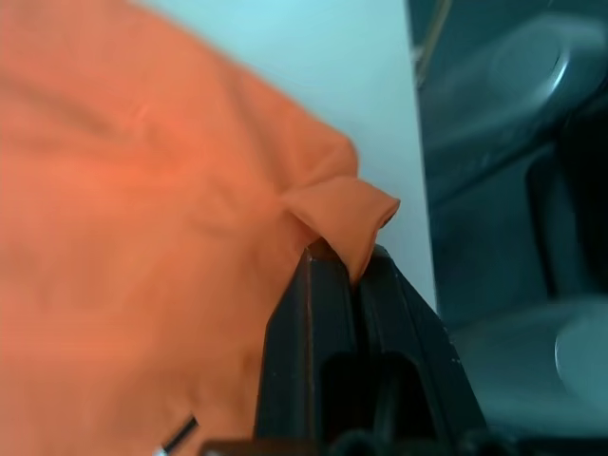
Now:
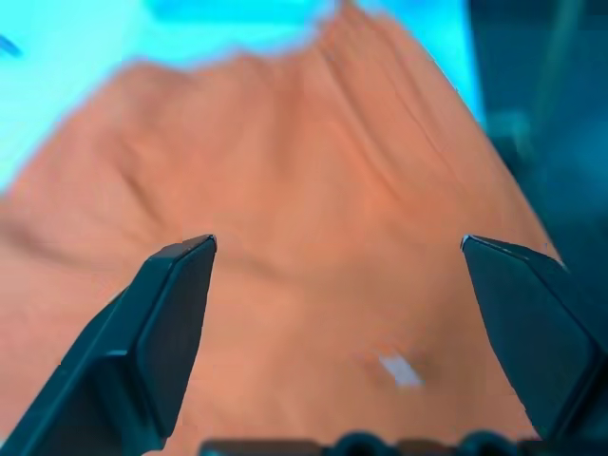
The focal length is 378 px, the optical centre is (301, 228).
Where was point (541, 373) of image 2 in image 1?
on the gripper
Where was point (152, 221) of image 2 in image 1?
out of view
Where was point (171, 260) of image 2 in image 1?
on the gripper
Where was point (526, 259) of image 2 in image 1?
on the gripper
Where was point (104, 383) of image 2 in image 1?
on the gripper
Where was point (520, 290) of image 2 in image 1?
on the gripper
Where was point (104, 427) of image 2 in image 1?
on the gripper
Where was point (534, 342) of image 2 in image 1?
on the gripper
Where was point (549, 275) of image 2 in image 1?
on the gripper
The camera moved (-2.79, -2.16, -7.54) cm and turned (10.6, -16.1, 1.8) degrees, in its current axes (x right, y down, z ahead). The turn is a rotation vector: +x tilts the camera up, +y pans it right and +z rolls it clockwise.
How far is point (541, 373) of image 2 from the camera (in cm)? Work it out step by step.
In image 1: it moves with the camera, so can't triangulate
Depth ≈ 7.1 cm
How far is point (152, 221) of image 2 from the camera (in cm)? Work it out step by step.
In image 1: out of view, so can't triangulate
Depth ≈ 28.2 cm
